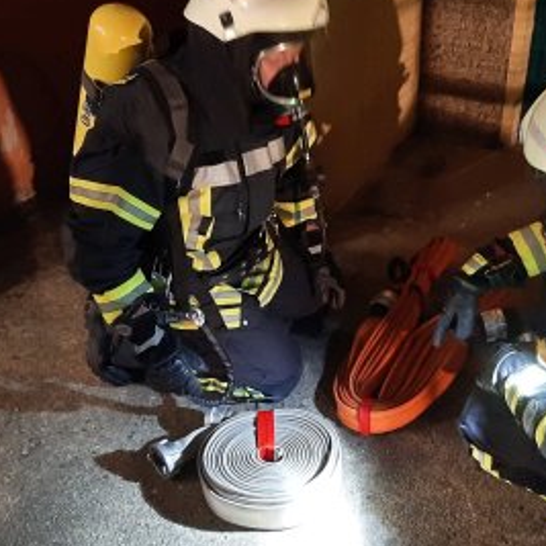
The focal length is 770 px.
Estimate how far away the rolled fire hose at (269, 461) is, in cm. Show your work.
Endpoints: (197, 469), (341, 469)
Actual size ≈ 36.2 cm
Size in pixels = 341 − 197 = 144 px
Depth = focal length × actual size / size in pixels = 770 × 36.2 / 144 = 193.6 cm
